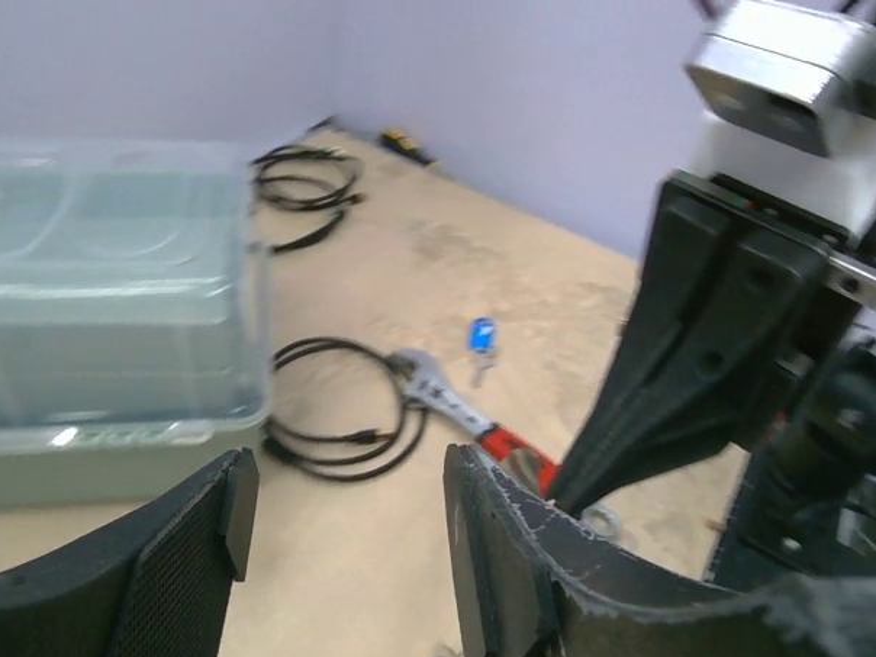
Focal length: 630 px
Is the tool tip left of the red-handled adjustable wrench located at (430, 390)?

Yep

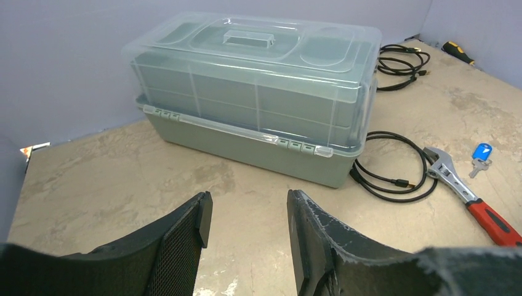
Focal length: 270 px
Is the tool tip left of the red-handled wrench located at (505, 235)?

Yep

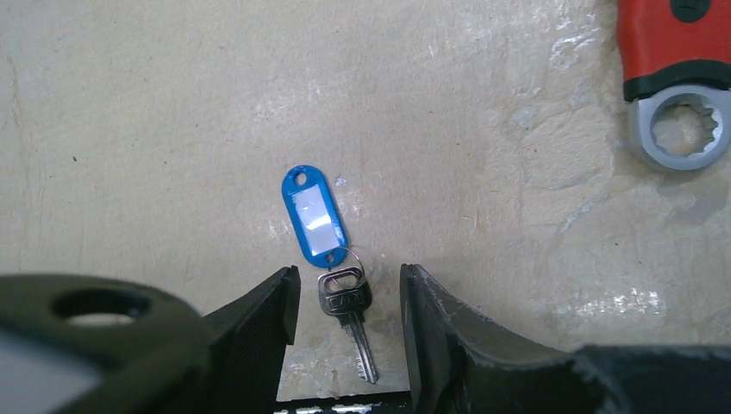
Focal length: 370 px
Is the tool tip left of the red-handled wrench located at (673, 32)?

Yep

